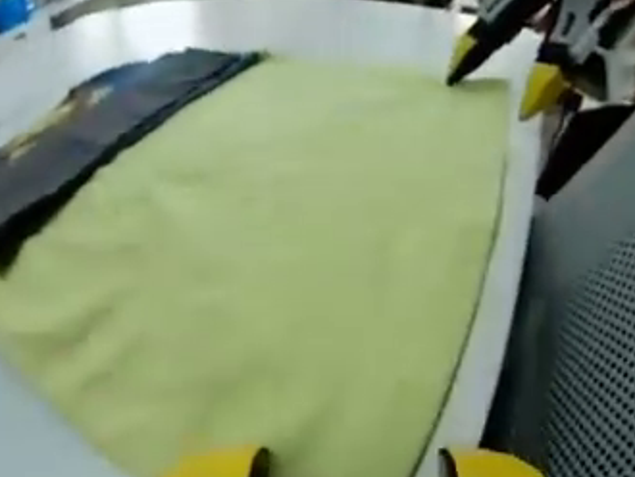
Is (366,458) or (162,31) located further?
(162,31)

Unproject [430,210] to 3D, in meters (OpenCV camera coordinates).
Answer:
(0.057, -0.015, 0.203)

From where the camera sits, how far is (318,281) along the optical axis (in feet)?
0.565

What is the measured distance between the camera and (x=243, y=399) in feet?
0.443

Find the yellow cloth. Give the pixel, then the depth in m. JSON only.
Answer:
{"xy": [278, 229], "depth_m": 0.197}

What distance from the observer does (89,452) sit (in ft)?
0.393

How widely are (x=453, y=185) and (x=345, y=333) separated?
112 mm

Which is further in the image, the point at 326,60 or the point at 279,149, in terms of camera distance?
the point at 326,60

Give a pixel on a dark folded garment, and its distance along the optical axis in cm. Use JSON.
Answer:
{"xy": [74, 143], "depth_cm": 28.5}

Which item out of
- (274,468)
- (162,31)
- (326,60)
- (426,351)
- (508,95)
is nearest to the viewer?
(274,468)

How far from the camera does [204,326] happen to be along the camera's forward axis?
0.520 ft

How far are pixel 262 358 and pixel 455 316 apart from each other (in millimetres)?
78

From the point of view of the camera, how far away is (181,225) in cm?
20.4

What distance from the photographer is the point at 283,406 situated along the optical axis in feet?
0.434

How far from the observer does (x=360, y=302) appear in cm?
16.3

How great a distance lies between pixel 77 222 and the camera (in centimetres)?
21.3

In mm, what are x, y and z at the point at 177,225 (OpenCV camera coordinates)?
(-72, -7, 204)

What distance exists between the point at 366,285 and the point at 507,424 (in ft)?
0.267

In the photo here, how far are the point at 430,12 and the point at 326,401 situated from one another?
61.8 cm
